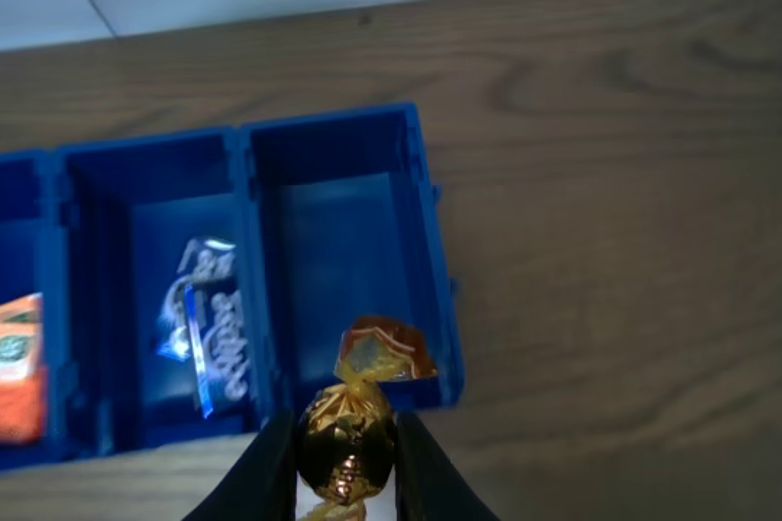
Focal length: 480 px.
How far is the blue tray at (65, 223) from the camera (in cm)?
27.0
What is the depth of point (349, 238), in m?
0.325
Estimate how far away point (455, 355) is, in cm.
23.4
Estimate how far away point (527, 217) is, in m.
0.338
